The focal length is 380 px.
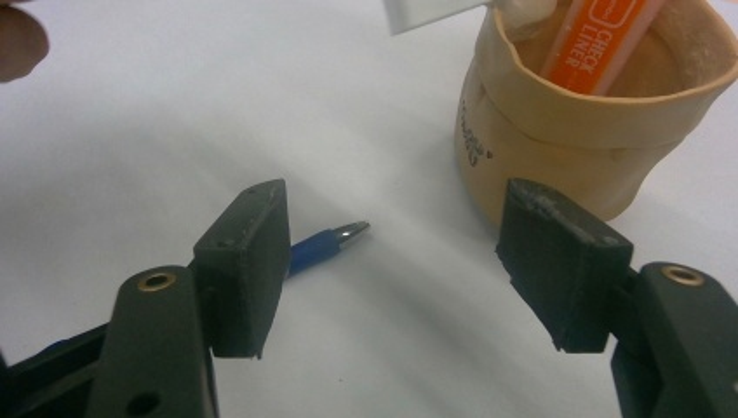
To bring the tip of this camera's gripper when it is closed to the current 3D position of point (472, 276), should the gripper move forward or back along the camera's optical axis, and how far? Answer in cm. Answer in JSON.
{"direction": "forward", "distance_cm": 4.2}

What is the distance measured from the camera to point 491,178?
14.3 centimetres

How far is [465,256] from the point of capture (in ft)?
0.522

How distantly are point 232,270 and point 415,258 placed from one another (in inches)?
4.00

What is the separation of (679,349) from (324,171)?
0.157m

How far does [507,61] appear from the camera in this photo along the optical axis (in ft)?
0.372

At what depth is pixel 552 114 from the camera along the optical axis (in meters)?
0.106

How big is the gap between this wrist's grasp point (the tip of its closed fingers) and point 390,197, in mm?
68

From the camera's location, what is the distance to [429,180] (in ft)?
0.600

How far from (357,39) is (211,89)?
0.330ft

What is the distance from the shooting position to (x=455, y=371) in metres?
0.134

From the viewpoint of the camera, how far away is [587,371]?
13.1 centimetres

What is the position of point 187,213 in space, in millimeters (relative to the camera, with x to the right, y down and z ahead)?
(-87, 2, 181)

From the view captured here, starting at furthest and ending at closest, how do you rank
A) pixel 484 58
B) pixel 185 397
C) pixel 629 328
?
pixel 484 58, pixel 629 328, pixel 185 397

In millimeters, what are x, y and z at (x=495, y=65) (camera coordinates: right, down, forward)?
(40, -46, 120)

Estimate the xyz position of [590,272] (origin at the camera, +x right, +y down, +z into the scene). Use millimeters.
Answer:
(43, 12, 72)

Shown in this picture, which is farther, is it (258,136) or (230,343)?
(258,136)

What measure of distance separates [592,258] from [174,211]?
176 millimetres

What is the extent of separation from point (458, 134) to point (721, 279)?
0.382 ft

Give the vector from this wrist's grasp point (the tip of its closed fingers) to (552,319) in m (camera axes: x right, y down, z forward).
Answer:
(0.031, 0.017, -0.031)

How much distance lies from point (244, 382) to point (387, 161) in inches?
4.58

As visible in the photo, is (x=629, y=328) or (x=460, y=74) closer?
(x=629, y=328)

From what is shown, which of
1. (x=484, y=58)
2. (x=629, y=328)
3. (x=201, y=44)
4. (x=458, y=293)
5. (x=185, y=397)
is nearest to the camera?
(x=185, y=397)

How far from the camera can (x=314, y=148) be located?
0.200 metres

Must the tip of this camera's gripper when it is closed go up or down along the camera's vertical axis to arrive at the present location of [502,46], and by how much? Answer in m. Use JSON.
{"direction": "up", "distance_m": 0.057}

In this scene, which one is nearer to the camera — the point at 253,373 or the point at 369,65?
the point at 253,373

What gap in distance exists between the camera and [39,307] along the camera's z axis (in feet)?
0.518
